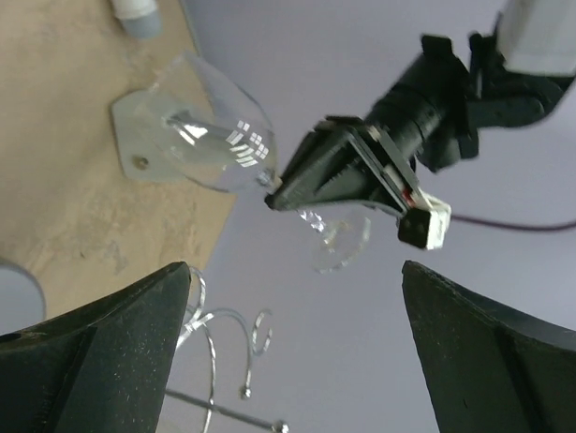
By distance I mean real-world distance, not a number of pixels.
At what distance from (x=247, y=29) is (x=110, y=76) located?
272 mm

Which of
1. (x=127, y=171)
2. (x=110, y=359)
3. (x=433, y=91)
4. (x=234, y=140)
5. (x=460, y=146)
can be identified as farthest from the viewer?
(x=127, y=171)

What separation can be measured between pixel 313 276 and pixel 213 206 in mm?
263

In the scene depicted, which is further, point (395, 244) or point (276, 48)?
point (395, 244)

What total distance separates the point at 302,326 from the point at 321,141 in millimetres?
515

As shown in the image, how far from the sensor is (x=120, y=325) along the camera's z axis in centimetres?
9.6

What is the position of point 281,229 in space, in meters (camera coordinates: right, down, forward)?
(-0.015, 0.030, 0.880)

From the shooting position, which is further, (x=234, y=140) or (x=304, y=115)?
(x=304, y=115)

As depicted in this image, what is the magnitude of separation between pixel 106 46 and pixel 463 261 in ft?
2.374

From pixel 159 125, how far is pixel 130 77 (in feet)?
0.910

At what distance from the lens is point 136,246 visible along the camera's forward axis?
56.1cm

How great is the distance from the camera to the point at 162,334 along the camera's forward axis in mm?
122

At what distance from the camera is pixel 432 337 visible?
11.0cm

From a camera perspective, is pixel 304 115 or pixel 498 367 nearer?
pixel 498 367

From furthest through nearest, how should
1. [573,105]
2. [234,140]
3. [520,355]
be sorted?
[573,105], [234,140], [520,355]

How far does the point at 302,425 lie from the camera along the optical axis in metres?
0.643

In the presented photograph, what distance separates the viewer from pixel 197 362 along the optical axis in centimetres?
72.4

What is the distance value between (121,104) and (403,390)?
0.646 metres

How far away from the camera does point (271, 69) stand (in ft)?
2.249

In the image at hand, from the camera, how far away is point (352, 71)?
63.9cm

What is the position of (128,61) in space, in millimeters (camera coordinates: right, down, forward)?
(-205, -200, 480)

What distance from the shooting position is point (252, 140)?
26.9 cm

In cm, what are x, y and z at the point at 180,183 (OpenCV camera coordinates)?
(-18.7, -5.8, 64.7)
